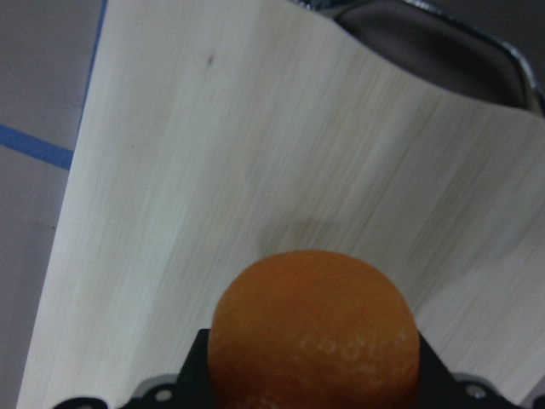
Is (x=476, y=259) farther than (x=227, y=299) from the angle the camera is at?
Yes

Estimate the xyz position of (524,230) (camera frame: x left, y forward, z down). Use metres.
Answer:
(-0.105, 0.167, 0.010)

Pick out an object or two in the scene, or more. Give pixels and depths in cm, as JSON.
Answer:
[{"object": "orange", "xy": [315, 327], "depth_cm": 11.3}]

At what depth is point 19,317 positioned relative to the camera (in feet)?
0.713

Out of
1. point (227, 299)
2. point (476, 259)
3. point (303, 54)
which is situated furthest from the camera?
point (476, 259)

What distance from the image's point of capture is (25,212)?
19.5cm

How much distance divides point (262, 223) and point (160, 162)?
0.169 feet

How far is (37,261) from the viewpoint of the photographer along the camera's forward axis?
0.204 meters

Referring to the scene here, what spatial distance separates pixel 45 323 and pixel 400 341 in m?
0.180

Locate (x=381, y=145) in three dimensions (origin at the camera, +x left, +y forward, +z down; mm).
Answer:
(-43, 160, -25)

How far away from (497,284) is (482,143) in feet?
0.212

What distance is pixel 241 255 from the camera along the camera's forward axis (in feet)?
0.594

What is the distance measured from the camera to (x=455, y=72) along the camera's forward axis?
6.15 inches

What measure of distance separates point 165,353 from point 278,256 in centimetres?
9.9

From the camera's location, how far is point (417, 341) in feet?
0.411

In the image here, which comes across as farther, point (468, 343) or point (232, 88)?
point (468, 343)

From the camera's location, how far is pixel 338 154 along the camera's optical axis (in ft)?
0.534

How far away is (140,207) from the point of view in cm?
17.8
